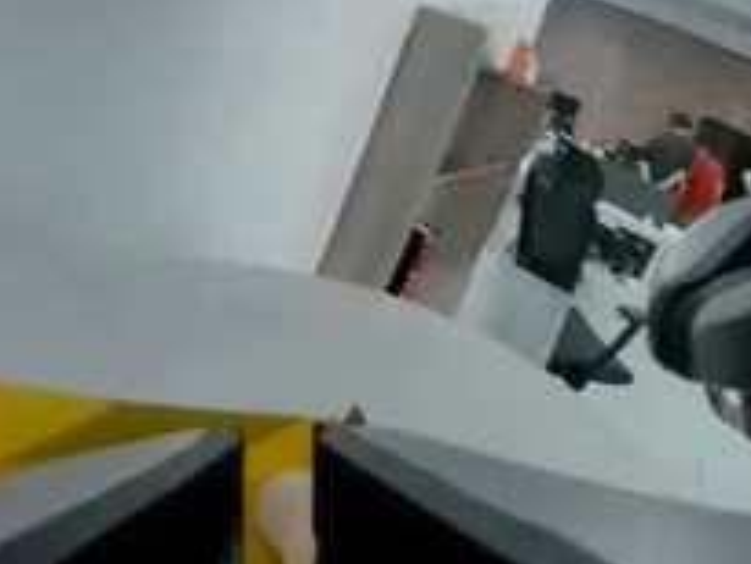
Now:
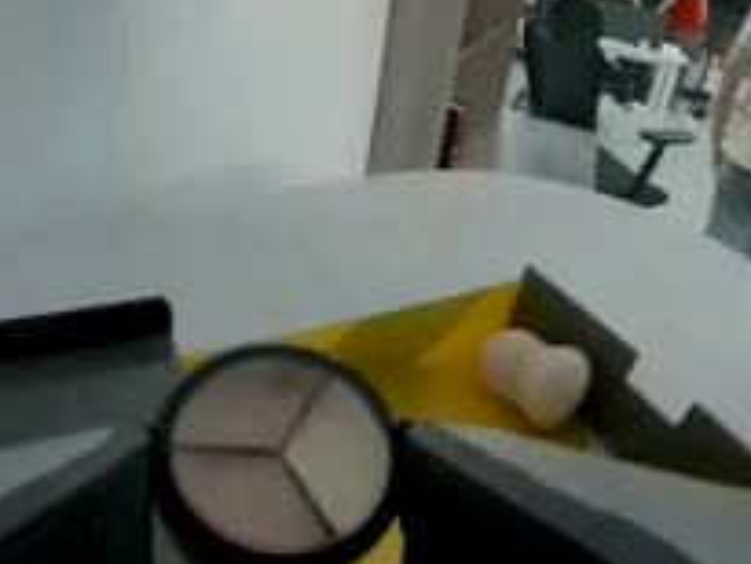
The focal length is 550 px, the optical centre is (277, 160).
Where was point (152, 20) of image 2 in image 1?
[99, 52]
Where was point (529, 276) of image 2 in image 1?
[351, 419]
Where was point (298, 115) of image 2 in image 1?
[246, 193]
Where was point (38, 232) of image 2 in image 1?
out of view
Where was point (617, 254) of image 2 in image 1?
[503, 423]
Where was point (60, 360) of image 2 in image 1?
out of view
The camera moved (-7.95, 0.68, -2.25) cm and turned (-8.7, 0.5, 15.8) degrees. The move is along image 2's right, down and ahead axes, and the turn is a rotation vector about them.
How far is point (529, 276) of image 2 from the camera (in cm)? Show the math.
Match in image 1: (351, 419)
Lens distortion: too large to triangulate
Depth ≈ 28.6 cm
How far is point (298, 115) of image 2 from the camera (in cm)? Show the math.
Match in image 1: (246, 193)
Lens distortion: small
With the camera's turn undone = (246, 193) rotated by (8.7, -0.5, -15.8) degrees = (240, 118)
Disparity in x = 240 − 298 = -58 px
Pixels from centre = 240 − 277 = -37 px
Depth = (focal length × move right − pixels from centre × move ahead) ÷ disparity = (550 × (-7.95) − (-37) × (-2.25)) ÷ (-58) = (-4372.5 − 83.25) ÷ (-58) = -4455.75 ÷ (-58) = 76.8 cm
